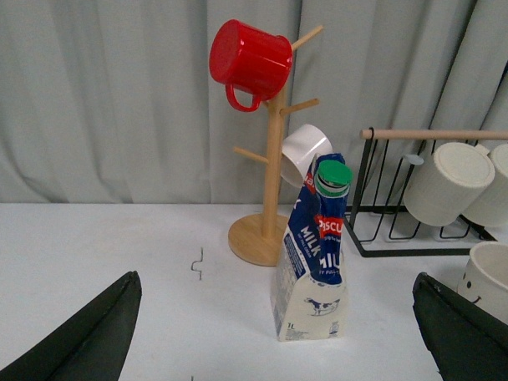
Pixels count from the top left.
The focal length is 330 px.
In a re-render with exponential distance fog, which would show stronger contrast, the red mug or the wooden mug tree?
the red mug

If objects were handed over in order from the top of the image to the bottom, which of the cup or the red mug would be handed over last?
the cup

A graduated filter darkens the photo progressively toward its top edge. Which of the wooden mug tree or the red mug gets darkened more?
the red mug

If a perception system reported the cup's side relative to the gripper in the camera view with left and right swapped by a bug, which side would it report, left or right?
left

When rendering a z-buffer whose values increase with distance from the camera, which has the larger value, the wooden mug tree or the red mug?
the wooden mug tree

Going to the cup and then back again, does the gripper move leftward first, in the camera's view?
no

